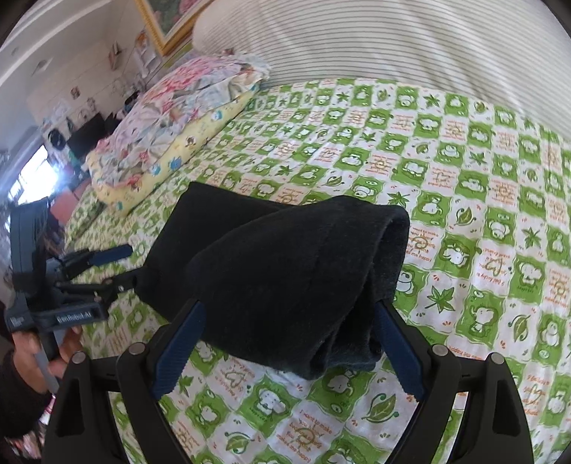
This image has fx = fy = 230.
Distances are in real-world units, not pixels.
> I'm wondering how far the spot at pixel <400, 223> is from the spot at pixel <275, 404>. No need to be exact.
The distance is about 16 cm.
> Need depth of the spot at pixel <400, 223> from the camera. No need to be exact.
It's roughly 13 cm from the lens.
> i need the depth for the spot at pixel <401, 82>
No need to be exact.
Around 30 cm.
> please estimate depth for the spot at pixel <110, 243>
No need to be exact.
I'd estimate 39 cm.
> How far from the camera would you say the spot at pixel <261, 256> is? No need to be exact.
Somewhere near 14 cm.
